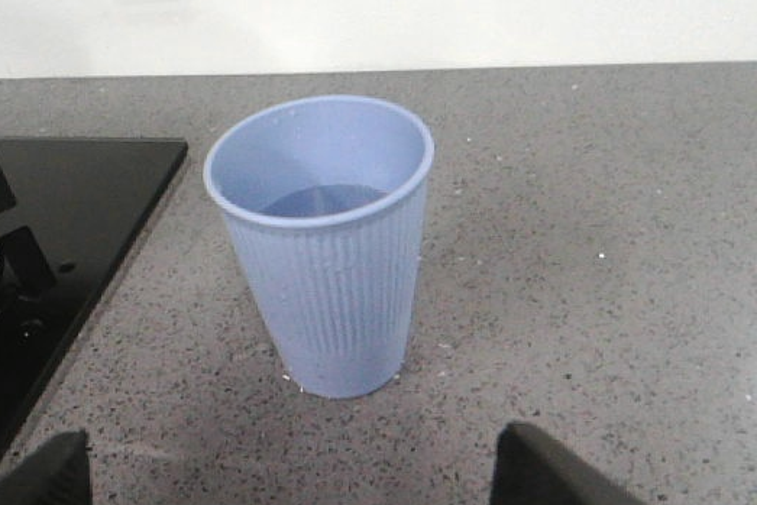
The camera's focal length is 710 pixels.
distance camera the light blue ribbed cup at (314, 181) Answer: ~28.1 cm
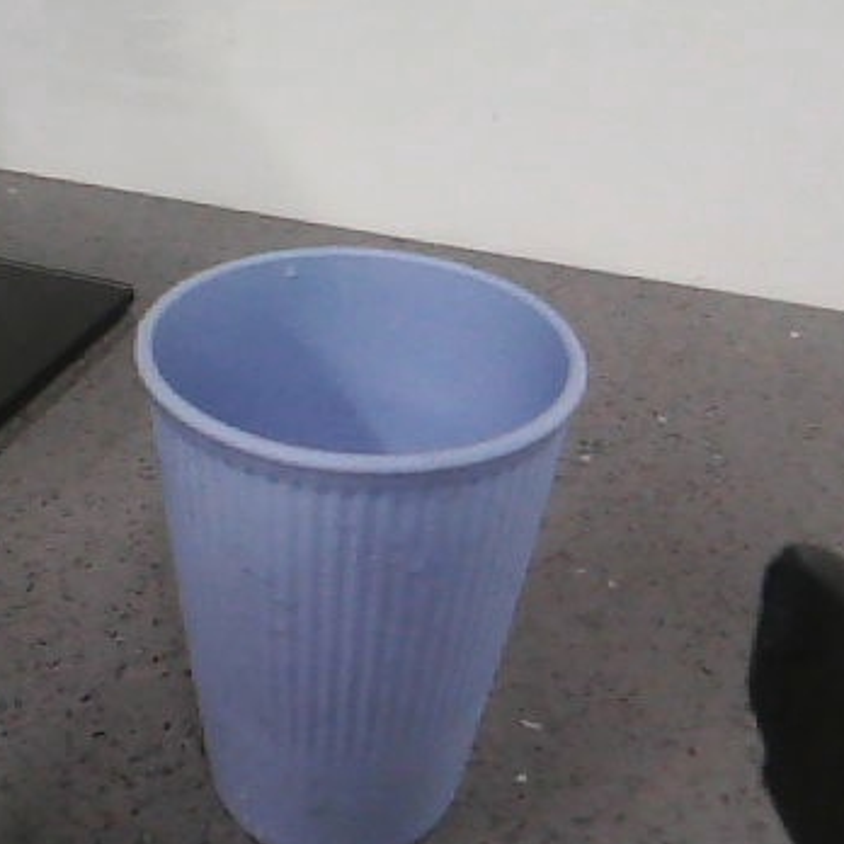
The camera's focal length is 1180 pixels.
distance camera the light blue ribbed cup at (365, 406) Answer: ~26.1 cm
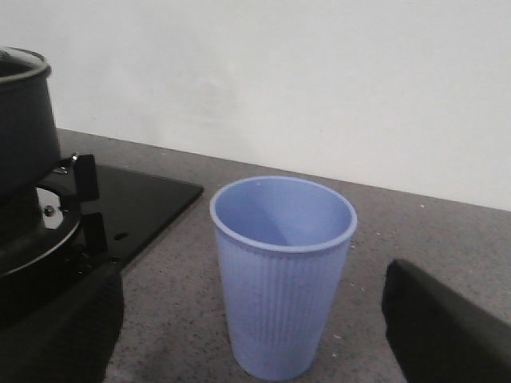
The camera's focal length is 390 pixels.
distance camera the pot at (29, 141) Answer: ~30.4 cm
